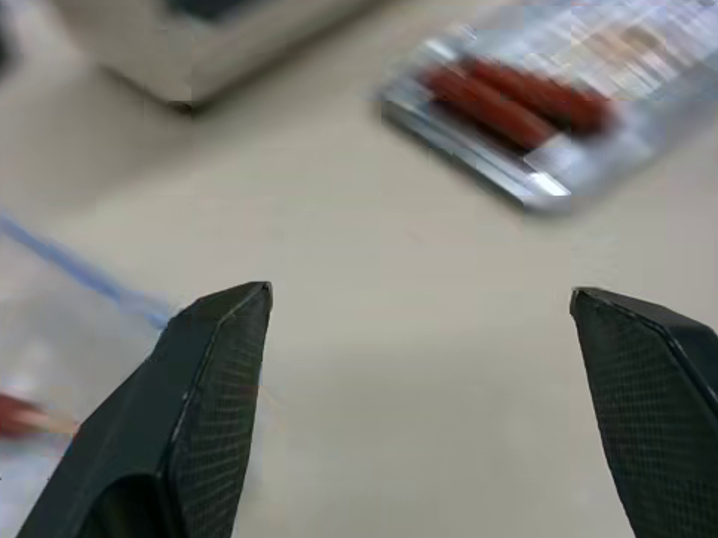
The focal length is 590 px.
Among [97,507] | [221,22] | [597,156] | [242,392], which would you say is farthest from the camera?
[221,22]

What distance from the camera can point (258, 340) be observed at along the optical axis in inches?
3.77

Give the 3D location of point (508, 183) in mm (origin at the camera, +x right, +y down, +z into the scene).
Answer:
(69, -40, 269)

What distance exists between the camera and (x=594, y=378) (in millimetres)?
96

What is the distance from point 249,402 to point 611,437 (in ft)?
0.18

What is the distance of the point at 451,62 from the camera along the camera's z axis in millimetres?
325

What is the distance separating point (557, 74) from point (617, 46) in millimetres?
41

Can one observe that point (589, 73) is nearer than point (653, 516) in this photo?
No

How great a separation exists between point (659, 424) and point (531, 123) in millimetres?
230

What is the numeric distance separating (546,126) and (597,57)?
2.85 inches

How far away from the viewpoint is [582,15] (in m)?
0.34

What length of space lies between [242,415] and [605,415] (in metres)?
0.06

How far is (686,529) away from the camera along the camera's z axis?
6.7 cm

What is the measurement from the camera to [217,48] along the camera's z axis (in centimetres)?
33.6

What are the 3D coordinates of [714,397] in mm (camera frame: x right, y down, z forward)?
(40, 15, 63)

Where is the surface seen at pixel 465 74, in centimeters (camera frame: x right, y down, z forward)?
(5.6, -10.2, 30.6)

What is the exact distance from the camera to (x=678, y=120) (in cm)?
26.9

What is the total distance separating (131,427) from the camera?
0.06m

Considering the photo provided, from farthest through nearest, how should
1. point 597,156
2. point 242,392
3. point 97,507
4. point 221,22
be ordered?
point 221,22
point 597,156
point 242,392
point 97,507

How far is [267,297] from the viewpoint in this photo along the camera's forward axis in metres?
0.10

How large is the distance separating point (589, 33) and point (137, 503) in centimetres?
34.6

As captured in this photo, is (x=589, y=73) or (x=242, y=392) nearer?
(x=242, y=392)

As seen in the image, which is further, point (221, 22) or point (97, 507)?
point (221, 22)
